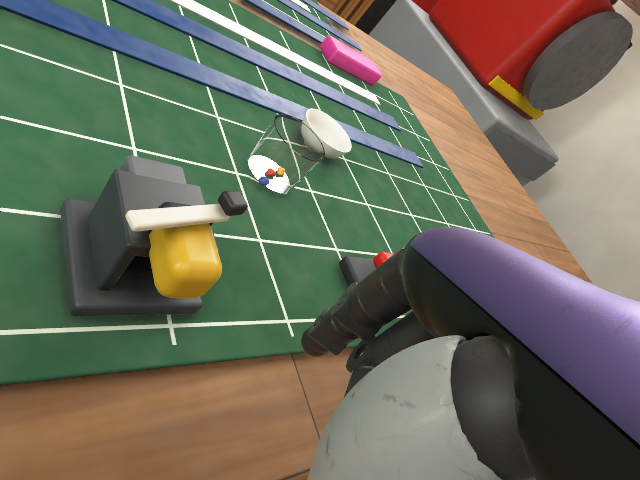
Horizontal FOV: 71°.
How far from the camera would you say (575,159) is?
3.18 meters

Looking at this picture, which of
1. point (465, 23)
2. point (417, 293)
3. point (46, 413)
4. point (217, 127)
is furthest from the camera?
point (465, 23)

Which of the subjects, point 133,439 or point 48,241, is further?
point 48,241

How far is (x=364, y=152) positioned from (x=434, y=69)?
170.3 cm

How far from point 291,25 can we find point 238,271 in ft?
2.95

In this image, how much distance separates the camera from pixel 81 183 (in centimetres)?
46.7

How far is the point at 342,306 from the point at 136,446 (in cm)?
22.6

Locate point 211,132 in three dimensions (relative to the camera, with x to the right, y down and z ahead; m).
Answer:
(-0.164, -0.162, 0.672)

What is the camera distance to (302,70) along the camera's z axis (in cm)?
105.9

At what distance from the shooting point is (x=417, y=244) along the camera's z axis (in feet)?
0.66

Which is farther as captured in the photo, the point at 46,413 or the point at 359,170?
the point at 359,170

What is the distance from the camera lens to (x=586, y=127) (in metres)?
3.15

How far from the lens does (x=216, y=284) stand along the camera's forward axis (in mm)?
503

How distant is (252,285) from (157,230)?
0.20m

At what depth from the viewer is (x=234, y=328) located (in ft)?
1.58

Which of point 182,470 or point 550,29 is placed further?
point 550,29

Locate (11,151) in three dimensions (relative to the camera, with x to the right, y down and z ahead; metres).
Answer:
(-0.303, -0.087, 0.437)

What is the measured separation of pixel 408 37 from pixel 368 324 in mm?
2679

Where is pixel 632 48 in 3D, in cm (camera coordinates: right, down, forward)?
(210.5, -129.0, 299.5)

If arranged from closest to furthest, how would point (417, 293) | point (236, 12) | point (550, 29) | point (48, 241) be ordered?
point (417, 293) < point (48, 241) < point (236, 12) < point (550, 29)

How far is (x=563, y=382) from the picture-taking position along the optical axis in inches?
3.84

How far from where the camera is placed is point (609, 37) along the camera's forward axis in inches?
87.53

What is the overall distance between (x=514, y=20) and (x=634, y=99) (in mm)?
1311
